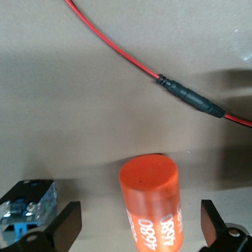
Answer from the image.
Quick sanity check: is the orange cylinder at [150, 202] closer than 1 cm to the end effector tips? no
